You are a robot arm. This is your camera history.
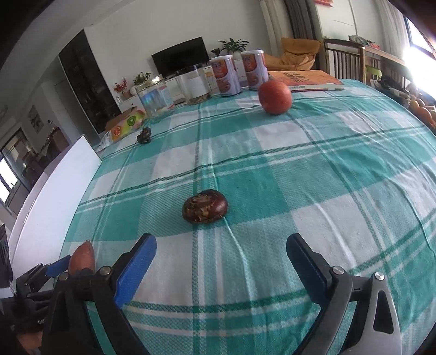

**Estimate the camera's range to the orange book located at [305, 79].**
35.6 cm.

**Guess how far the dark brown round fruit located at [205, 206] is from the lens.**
15.5 cm.

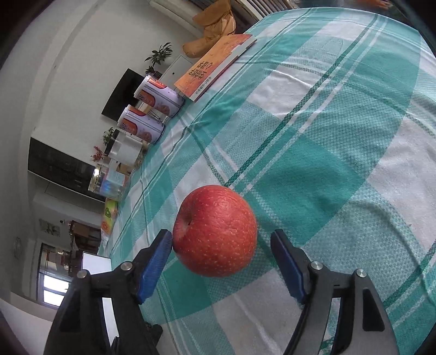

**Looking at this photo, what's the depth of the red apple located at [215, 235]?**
9.8 cm.

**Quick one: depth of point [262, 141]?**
16.5 cm.

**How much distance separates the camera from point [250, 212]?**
11.6 cm.

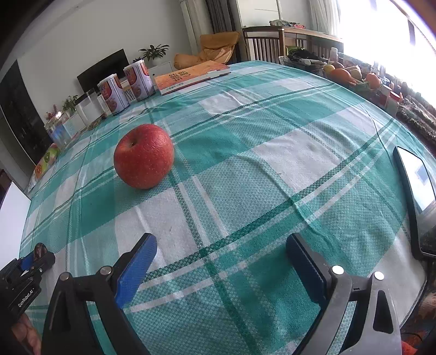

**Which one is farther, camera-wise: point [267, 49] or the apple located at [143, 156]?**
Point [267, 49].

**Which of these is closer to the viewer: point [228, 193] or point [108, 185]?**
Point [228, 193].

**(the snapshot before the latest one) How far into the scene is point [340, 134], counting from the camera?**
10.7 cm.

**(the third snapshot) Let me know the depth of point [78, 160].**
27.9 cm.

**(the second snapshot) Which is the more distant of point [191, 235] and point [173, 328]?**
Point [173, 328].

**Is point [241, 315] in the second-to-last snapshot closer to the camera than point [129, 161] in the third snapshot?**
Yes.

